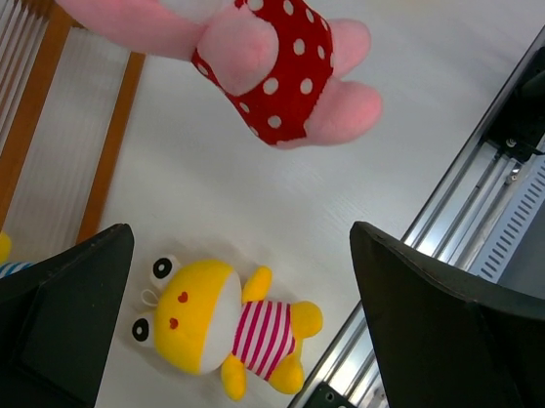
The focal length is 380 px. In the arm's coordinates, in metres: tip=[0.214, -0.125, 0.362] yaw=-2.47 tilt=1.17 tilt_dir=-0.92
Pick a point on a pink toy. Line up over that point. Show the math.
Pink toy: pixel (211, 8)
Spot straight below the gripper: (231, 276)
Offset right in the picture ≈ -0.013 m
Offset up in the picture ≈ 0.103 m
Picture right, in the arm's axes = (cos(yaw), sin(yaw)) = (cos(-2.47), sin(-2.47)) = (-0.783, -0.622)
Picture up, in the arm's axes = (-sin(yaw), cos(yaw)) = (0.622, -0.783)
Move = offset right * picture right + offset up * picture up = -0.013 * (-0.783, -0.622) + 0.103 * (0.622, -0.783) = (0.074, -0.073) m
Goal = tip + move = (0.214, -0.125) + (0.074, -0.073) = (0.288, -0.198) m
Distance to move = sqrt(0.074^2 + (-0.073)^2) = 0.104 m
Lined up before moving (within 0.02 m)? 0.104 >= 0.02, so no
